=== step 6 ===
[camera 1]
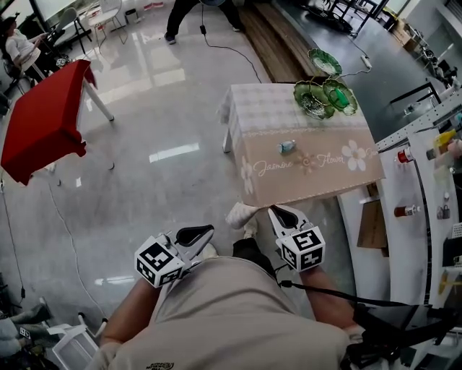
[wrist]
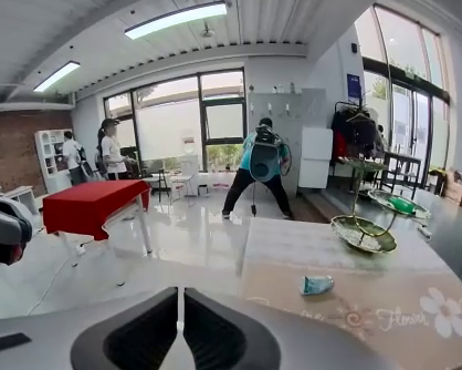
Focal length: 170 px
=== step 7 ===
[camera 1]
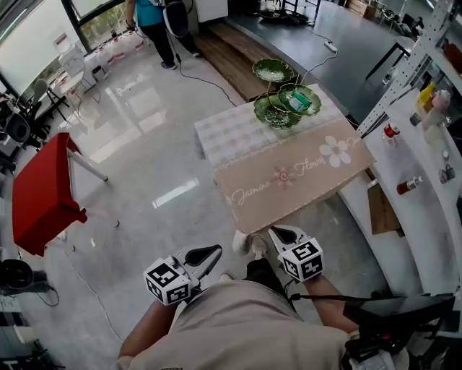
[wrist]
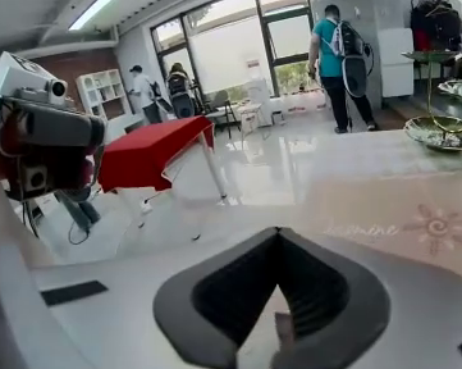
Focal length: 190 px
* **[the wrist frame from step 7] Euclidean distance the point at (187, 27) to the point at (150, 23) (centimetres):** 90
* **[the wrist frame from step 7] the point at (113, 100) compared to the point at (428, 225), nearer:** point at (428, 225)
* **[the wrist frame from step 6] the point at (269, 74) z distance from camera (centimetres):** 301
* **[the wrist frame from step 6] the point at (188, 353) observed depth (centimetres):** 66
